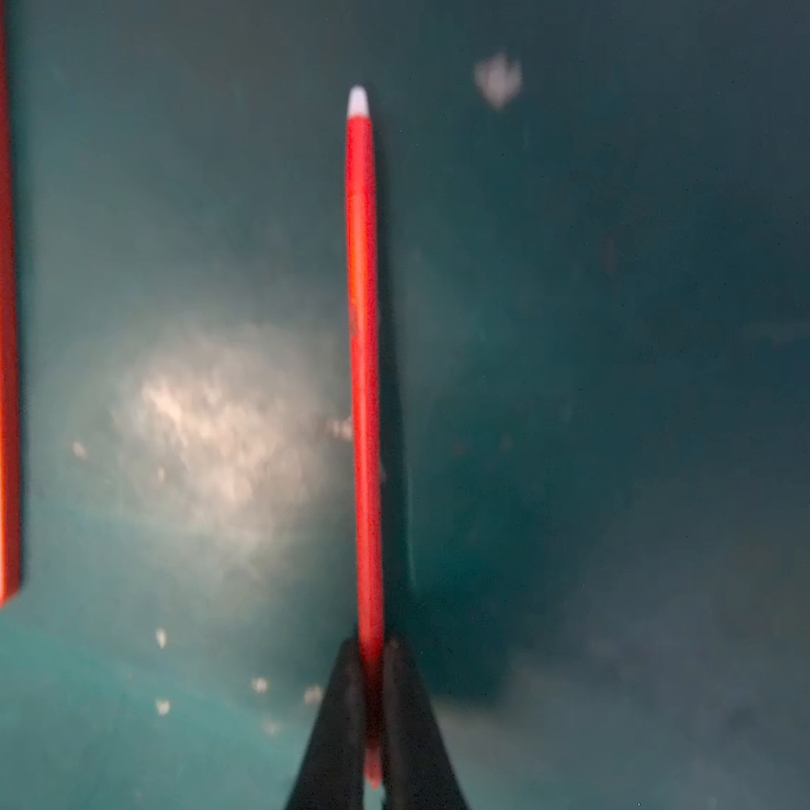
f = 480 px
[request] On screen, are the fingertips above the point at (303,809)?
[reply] Yes
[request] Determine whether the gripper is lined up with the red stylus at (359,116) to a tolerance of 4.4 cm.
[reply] No
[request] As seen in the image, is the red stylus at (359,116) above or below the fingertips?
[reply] Above
